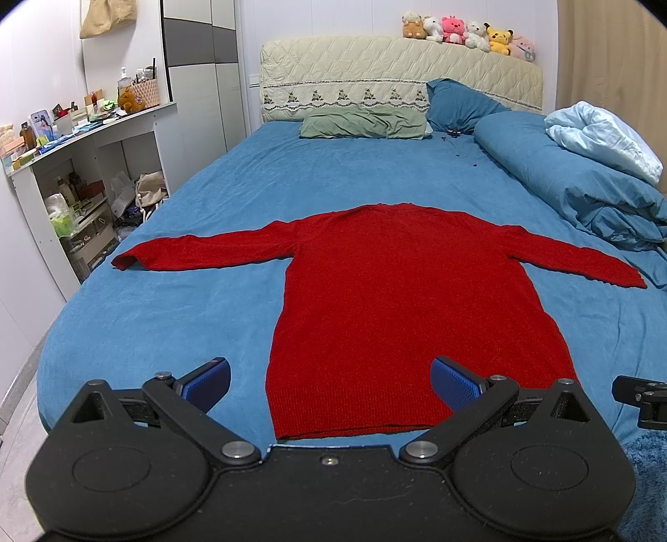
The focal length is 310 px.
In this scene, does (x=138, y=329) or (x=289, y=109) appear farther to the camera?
(x=289, y=109)

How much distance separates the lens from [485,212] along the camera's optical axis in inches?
26.61

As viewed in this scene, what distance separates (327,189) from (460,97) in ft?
3.94

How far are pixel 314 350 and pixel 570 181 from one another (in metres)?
0.78

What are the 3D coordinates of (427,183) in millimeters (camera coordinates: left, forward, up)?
(-272, 822, 301)

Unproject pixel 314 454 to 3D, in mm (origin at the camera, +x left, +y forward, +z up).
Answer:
(4, 61, -36)

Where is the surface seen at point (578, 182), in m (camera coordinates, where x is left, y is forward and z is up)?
(-0.641, 0.580, 0.277)

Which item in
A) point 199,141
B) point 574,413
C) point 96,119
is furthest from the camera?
point 199,141

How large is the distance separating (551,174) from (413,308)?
0.68m

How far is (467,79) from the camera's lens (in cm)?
138.4

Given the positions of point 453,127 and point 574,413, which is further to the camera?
point 453,127

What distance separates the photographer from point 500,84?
1355 mm

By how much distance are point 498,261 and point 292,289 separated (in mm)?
327

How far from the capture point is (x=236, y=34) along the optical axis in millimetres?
1435

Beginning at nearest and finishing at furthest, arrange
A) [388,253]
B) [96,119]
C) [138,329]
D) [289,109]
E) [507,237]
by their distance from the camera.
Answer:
1. [138,329]
2. [388,253]
3. [507,237]
4. [96,119]
5. [289,109]

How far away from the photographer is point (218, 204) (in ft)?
2.44

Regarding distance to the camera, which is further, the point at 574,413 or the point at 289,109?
the point at 289,109

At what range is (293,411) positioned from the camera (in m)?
0.26

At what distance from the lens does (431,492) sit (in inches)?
1.89

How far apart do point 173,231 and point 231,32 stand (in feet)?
5.45

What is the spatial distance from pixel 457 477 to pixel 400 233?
48.9 centimetres

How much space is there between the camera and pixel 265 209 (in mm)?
708

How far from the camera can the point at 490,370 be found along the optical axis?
0.28 m
